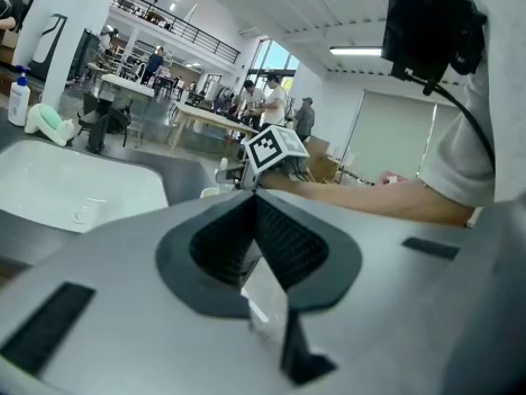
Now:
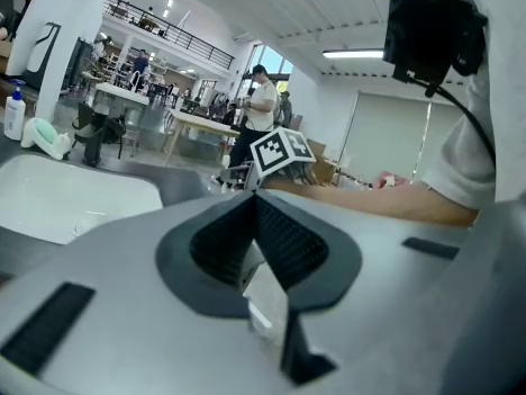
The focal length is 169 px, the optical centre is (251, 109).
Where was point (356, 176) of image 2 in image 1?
[359, 174]
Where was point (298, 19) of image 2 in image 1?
[305, 15]
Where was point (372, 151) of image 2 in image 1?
[376, 150]
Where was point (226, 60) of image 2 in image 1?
[232, 54]
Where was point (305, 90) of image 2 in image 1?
[310, 87]
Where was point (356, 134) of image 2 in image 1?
[361, 132]
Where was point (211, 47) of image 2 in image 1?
[217, 42]
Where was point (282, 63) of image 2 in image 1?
[288, 59]
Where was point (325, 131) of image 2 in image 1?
[329, 128]
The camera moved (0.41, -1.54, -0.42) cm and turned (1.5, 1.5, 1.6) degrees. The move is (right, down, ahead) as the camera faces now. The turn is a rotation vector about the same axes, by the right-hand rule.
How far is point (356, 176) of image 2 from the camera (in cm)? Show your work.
Match in image 1: (359, 174)
Lens distortion: too large to triangulate
Depth by eye ≈ 326.3 cm
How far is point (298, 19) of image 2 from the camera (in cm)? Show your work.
Match in image 1: (305, 15)
Lens distortion: too large to triangulate
Depth by eye ≈ 255.6 cm
